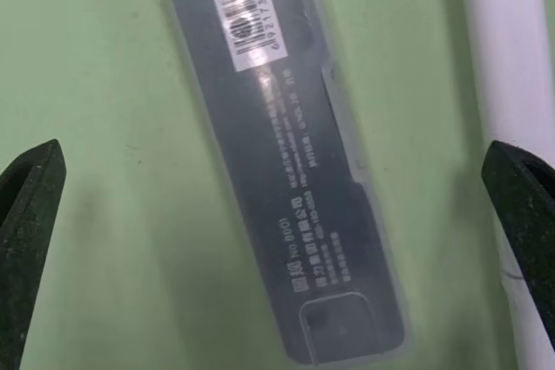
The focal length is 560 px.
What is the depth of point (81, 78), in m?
0.156
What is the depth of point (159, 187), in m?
0.160
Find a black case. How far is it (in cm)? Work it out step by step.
Pixel: (279, 125)
Edge pixels: (215, 137), (333, 104)
Span in pixels = √((333 − 215)² + (137 − 104)²) = 123 px
Physical span ≈ 2.9 cm
Distance = focal length × physical span / span in pixels = 560 × 2.9 / 123 = 13.2 cm
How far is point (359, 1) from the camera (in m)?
0.138
